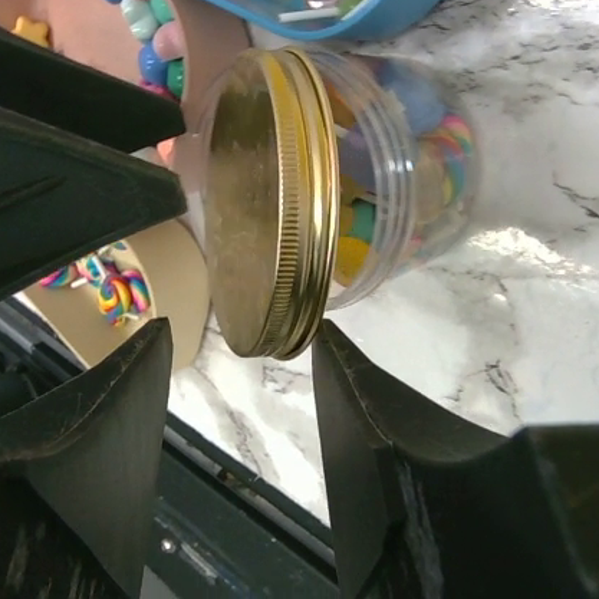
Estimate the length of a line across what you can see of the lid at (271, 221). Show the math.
True size: about 7.5 cm
Opposite edges: (271, 52), (271, 355)
Size in the image = 355 - 52 = 303 px
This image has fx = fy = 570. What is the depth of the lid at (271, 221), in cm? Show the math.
Distance = focal length * true size / size in the image = 570 * 7.5 / 303 = 14.1 cm
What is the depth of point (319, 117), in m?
0.127
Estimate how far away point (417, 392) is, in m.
0.094
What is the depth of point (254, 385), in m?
0.302
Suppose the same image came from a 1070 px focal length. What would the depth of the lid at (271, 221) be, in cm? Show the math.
Distance = focal length * true size / size in the image = 1070 * 7.5 / 303 = 26.5 cm
